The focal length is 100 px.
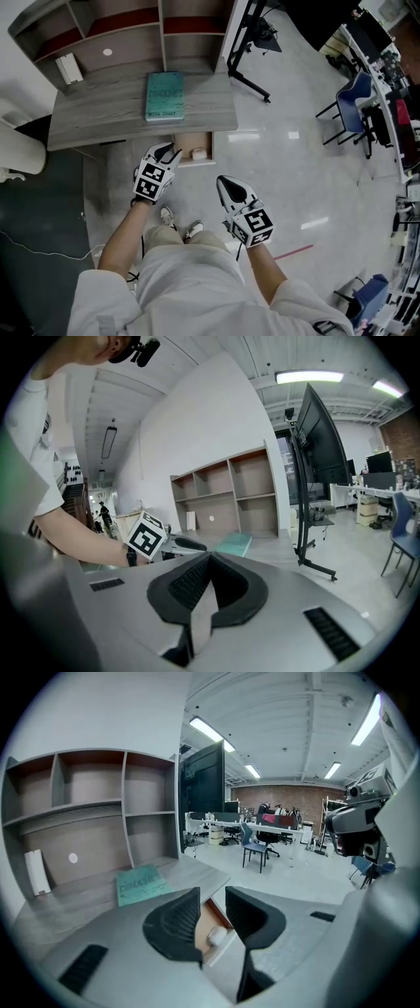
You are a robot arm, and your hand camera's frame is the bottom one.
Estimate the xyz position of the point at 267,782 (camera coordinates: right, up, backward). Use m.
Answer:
(2.664, 2.616, -3.830)

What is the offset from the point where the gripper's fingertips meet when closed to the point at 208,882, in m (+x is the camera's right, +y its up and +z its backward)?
(-0.013, -0.121, -0.270)

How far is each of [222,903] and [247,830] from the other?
52.57 inches

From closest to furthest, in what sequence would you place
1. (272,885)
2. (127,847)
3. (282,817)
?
(127,847) < (272,885) < (282,817)

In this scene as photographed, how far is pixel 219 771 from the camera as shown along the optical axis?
2.524 ft

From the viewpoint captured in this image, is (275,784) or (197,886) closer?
(197,886)

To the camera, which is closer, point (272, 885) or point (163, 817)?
point (163, 817)

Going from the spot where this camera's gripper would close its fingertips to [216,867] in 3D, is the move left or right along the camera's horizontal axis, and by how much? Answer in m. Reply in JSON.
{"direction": "right", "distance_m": 0.117}

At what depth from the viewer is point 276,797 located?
3.84 metres

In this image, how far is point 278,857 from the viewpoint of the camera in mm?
2176

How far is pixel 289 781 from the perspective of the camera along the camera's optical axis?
3.33m

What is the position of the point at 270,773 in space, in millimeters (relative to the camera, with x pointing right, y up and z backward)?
(2603, 2784, -3386)

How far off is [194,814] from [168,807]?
9.577 ft

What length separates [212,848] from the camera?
2.87 m

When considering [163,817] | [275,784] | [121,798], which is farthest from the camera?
[275,784]

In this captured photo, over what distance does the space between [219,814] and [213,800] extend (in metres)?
1.83

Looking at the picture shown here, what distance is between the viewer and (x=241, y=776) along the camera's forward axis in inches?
149.41

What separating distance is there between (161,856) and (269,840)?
2.25 metres

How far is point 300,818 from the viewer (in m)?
1.50

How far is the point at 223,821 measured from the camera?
2.64 m

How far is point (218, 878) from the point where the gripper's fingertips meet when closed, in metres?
0.32

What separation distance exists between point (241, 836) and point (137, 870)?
63.13 inches

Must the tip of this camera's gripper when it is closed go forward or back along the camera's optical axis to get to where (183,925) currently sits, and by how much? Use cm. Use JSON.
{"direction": "back", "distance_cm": 3.4}

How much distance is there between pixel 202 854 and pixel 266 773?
420.1cm

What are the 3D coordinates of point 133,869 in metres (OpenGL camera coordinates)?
(-0.348, -0.138, -0.377)

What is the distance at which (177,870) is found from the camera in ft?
1.50

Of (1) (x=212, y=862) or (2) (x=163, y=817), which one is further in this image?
(1) (x=212, y=862)
